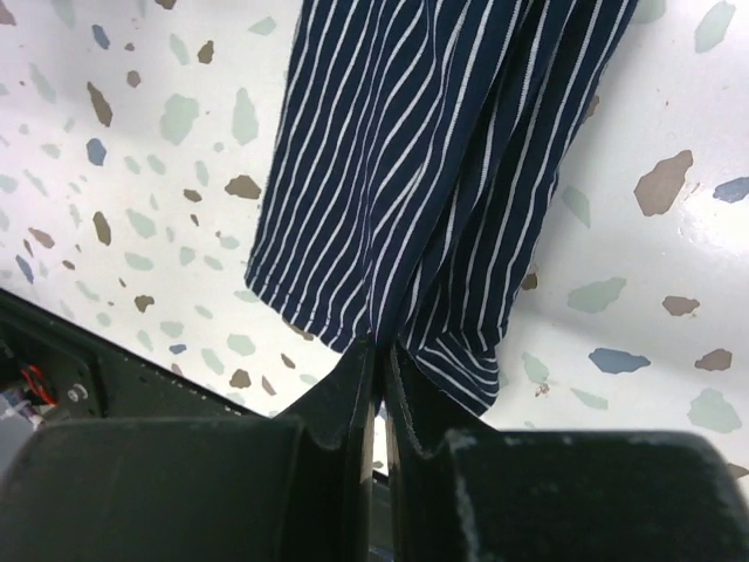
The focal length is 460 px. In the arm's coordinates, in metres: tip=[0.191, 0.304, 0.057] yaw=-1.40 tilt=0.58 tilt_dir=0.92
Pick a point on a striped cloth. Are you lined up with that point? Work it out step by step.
Striped cloth: at (433, 116)
Where the gripper would land: (427, 285)
Gap right in the picture ≈ 0.008 m
Gap up in the picture ≈ 0.068 m
Picture right, in the arm's axes = (cos(yaw), sin(yaw)) = (cos(-1.40), sin(-1.40)) = (0.170, -0.985)
Picture up, in the arm's axes = (-sin(yaw), cos(yaw)) = (0.985, 0.170)
Move = gap right * picture right + gap up * picture up = 0.008 * (0.170, -0.985) + 0.068 * (0.985, 0.170) = (0.068, 0.004) m
New position = tip + move = (0.191, 0.304) + (0.068, 0.004) = (0.259, 0.308) m
Distance to move = sqrt(0.068^2 + 0.004^2) = 0.068 m
Lined up (within 0.02 m)? 0.068 >= 0.02, so no
